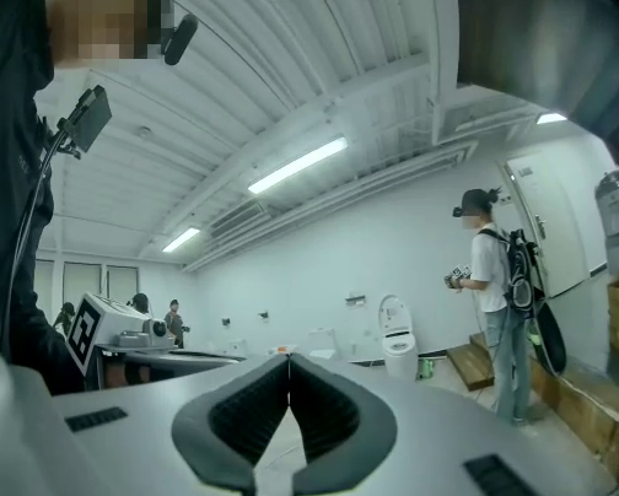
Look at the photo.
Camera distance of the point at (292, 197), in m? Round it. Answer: About 3.08m from the camera.
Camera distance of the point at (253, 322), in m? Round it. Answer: About 3.36m from the camera.
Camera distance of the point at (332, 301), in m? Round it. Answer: About 2.79m from the camera.
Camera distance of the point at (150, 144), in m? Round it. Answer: About 1.38m from the camera.
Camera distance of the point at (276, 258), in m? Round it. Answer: About 3.39m from the camera.
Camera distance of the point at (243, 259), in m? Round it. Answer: About 3.76m from the camera.
